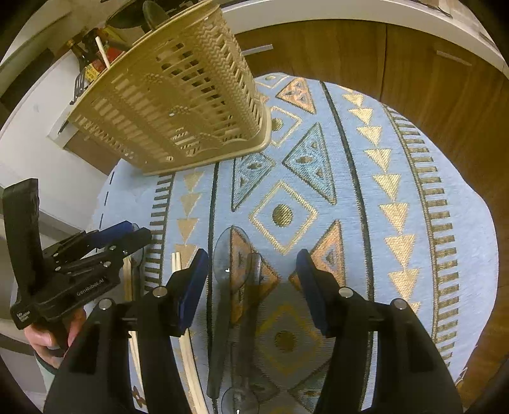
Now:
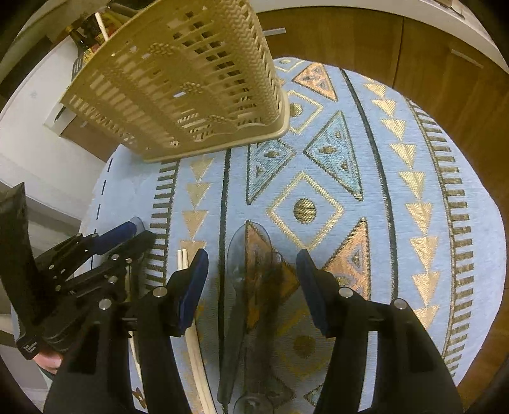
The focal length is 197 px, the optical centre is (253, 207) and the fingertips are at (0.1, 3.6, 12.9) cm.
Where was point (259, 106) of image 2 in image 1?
[240, 124]
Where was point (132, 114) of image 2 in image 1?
[132, 133]
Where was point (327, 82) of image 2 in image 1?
[307, 96]
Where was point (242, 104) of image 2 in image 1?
[229, 121]
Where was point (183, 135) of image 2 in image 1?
[177, 151]
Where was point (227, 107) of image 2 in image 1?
[214, 124]
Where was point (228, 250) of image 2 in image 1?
[215, 252]
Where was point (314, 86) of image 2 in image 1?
[295, 100]
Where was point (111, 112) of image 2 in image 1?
[113, 130]
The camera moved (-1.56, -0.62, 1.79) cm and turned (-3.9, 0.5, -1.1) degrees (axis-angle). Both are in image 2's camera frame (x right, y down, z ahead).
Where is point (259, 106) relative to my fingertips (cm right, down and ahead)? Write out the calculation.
Match in image 1: (240, 124)
Lens distortion: too large to triangulate
Depth: about 13.4 cm
Right of the camera: about 0.5 cm
Down from the camera: about -7.6 cm
Offset = (right, down, depth) - fingertips = (0.5, -7.6, 13.4) - (0.1, 3.6, 12.9) = (0.4, -11.2, 0.5) cm
If I closed now, would that point be between the fingertips? no
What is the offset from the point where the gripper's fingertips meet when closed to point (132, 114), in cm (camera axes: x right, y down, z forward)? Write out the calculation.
Match in image 1: (132, 133)
Lens distortion: too large to triangulate
Depth: about 13.0 cm
Right of the camera: about -10.2 cm
Down from the camera: about -7.9 cm
Offset = (right, down, depth) - fingertips = (-10.2, -7.9, 13.0) - (0.1, 3.6, 12.9) = (-10.3, -11.5, 0.1) cm
If I closed now, would that point be between the fingertips? no
